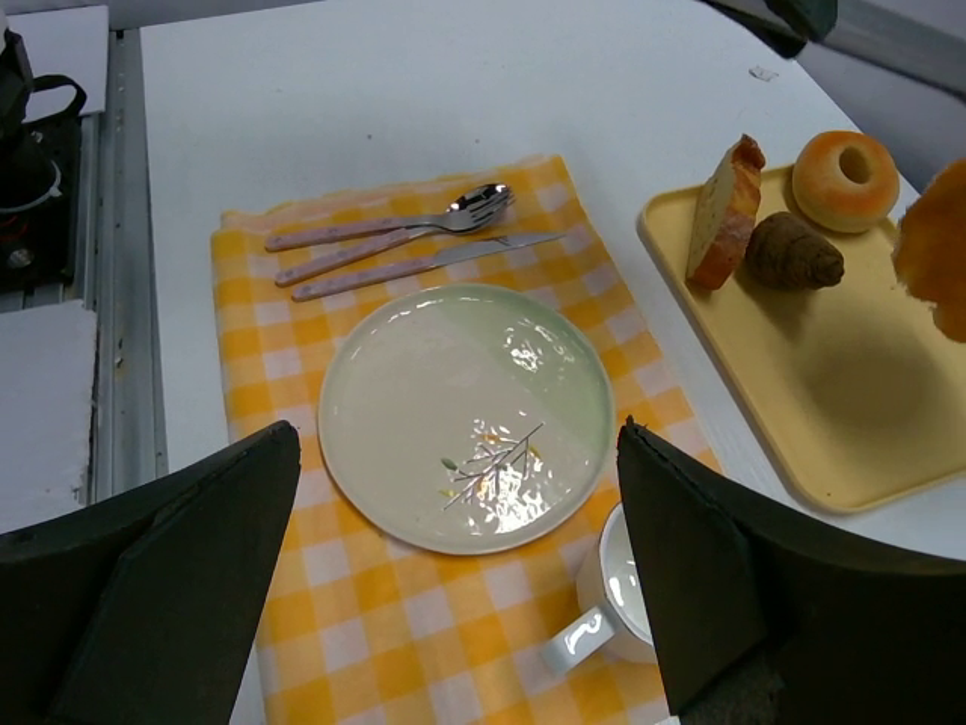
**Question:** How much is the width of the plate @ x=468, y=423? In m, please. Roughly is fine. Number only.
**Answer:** 0.21

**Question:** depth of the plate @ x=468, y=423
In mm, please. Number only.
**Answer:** 420

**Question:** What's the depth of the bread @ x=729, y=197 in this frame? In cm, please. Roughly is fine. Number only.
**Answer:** 44

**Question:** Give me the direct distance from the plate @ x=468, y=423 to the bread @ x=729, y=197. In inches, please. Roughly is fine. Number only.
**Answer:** 10

